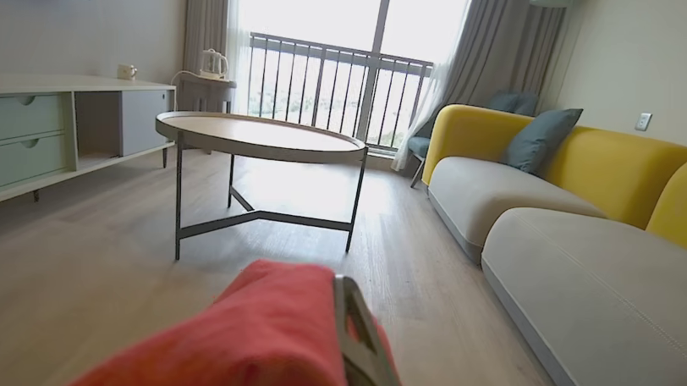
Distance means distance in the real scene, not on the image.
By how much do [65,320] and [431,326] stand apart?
104.1 centimetres

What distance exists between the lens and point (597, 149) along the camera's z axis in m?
2.119

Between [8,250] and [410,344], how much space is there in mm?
1326

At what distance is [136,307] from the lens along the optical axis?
111.9cm

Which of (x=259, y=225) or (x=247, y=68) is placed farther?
(x=247, y=68)

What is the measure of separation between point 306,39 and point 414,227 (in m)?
2.309

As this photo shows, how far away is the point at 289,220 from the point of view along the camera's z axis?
5.635ft

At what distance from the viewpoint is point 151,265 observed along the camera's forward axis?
1.366m

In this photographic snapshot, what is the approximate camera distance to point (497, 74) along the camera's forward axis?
144.99 inches

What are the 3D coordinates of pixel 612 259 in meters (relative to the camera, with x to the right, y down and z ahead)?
(0.695, 0.173, 1.098)

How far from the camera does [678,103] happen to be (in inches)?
85.48

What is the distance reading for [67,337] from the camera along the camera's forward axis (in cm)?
95.2

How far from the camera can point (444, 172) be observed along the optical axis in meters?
2.583

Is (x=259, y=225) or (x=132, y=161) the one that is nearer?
(x=259, y=225)

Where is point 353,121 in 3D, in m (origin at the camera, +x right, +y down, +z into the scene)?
(0.080, -0.667, 3.982)

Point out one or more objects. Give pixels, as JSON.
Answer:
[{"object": "round coffee table", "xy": [261, 135]}]

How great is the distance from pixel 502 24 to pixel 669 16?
4.479ft

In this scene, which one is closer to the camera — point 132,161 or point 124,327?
point 124,327
